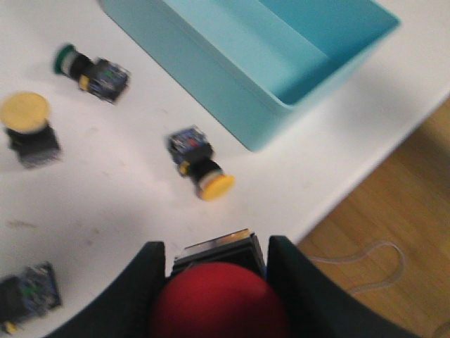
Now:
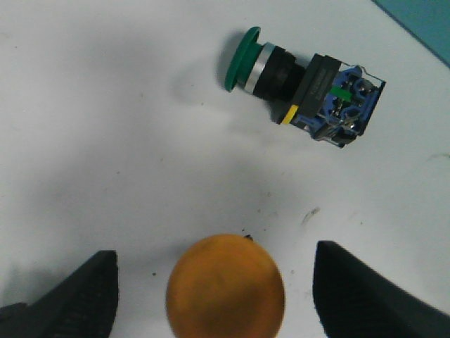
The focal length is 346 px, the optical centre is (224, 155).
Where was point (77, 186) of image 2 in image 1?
out of view
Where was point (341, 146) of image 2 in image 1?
[112, 102]
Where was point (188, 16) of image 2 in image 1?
[39, 41]
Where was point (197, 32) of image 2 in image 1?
[44, 49]
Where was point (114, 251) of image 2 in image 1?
on the gripper
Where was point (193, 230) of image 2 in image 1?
hidden
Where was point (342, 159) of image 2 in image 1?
[118, 115]
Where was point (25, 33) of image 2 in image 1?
out of view
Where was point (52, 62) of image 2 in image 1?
out of view
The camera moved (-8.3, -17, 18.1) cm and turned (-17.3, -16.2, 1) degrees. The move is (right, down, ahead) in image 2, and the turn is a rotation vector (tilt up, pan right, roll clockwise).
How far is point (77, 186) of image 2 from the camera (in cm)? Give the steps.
Match in image 1: out of view, so can't triangulate
Estimated depth ≈ 20.6 cm
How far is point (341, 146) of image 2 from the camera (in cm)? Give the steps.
Match in image 1: (112, 102)
Lens distortion: small
With the camera's turn undone = (112, 102) rotated by (17.3, 16.2, -1) degrees = (207, -7)
Disparity in y = -7 - 146 = -153 px
Pixels from centre = -7 - 155 = -162 px
Depth = (focal length · move down - pixels from centre · move ahead) / disparity = (346 · (-17) - (-162) · 18.1) / (-153) = (-5882 - (-2932.2)) / (-153) = -2949.8 / (-153) = 19.3 cm
